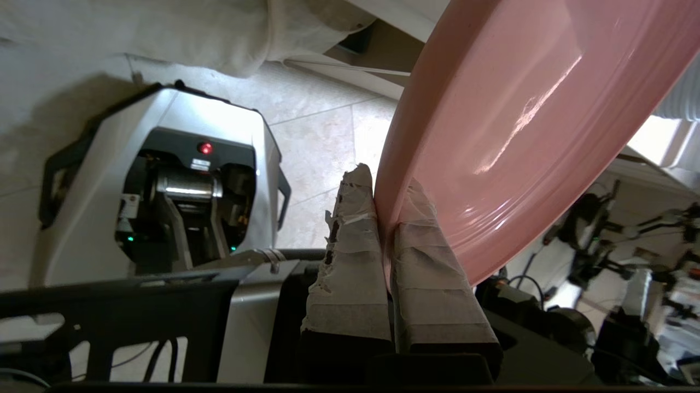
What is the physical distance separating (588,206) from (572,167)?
3.30m

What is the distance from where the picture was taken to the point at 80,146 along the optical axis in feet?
2.48

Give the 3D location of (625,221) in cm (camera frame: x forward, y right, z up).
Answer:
(297.9, 233.4, -16.7)

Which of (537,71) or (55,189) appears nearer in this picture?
(537,71)

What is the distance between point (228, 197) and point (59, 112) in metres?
0.47

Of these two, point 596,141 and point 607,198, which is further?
point 607,198

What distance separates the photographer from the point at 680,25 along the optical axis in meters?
0.17

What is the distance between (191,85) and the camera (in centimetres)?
103.8

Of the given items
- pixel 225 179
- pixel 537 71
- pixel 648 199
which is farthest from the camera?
pixel 648 199

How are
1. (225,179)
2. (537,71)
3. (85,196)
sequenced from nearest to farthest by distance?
(537,71), (85,196), (225,179)

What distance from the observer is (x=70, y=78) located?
0.88m

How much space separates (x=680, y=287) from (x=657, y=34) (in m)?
4.09

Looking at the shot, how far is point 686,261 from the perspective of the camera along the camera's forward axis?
301.7 centimetres

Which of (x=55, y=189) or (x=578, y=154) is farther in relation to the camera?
(x=55, y=189)

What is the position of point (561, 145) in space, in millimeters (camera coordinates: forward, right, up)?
(201, 120, 32)

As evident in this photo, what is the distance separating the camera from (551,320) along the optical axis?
0.54m

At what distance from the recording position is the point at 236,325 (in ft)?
1.00

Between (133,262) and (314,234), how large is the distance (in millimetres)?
719

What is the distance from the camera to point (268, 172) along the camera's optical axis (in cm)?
100.4

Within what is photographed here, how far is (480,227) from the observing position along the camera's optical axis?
205 millimetres

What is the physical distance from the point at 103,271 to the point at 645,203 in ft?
12.09

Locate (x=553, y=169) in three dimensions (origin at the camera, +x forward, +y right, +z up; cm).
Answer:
(20.5, 11.8, 1.9)

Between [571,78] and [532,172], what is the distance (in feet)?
0.17
